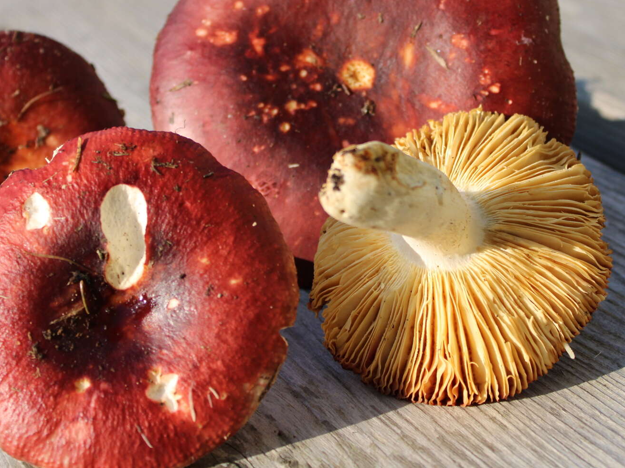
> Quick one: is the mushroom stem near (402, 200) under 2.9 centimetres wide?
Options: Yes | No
Yes
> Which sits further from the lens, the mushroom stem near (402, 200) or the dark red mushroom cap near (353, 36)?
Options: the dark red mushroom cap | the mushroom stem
the dark red mushroom cap
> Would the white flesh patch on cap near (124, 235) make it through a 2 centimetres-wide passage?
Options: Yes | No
Yes
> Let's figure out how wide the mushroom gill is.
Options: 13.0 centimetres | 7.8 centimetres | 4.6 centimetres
7.8 centimetres
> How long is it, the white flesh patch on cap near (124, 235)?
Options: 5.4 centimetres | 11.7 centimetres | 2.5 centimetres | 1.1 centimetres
2.5 centimetres
